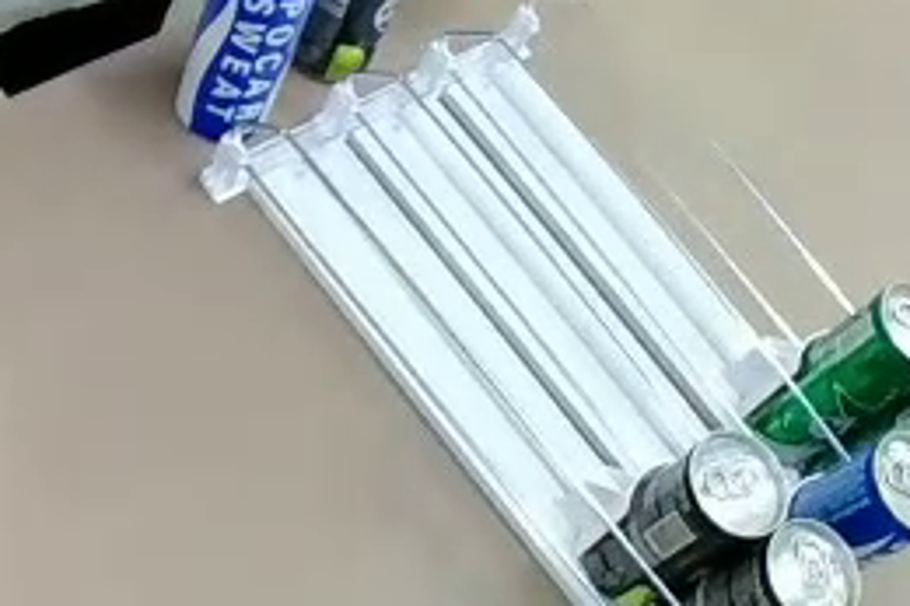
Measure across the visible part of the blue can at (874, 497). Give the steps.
Physical size ≈ 5.0 cm
Endpoints: (849, 455), (903, 545)
Size in the image = sqrt((903 - 849)^2 + (545 - 455)^2) = 105 px
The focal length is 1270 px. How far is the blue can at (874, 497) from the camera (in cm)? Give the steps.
Distance = focal length * physical size / size in the image = 1270 * 5.0 / 105 = 60.5 cm
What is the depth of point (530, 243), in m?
0.712
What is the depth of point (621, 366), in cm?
70.7
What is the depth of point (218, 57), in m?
0.601
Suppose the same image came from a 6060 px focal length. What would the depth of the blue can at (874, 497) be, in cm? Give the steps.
Distance = focal length * physical size / size in the image = 6060 * 5.0 / 105 = 288.6 cm
